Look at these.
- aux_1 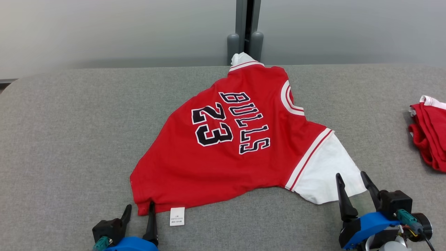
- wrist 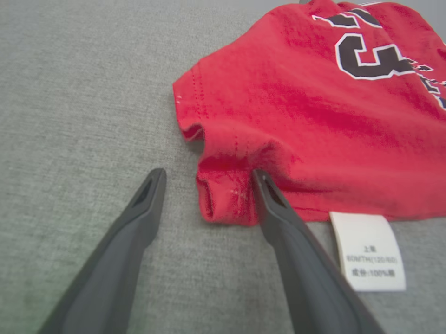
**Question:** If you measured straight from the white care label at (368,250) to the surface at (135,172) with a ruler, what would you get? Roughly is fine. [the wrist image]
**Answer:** 4 in

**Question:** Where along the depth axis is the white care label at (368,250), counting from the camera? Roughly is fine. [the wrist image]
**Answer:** 4 in

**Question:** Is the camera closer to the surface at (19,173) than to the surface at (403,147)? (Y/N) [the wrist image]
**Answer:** Y

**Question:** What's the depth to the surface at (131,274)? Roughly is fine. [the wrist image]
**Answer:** 3 in

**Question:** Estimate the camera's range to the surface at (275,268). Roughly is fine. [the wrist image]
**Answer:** 4 in

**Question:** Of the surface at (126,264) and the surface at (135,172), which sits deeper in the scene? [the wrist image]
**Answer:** the surface at (135,172)

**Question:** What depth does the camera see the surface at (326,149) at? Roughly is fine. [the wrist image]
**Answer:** 5 in

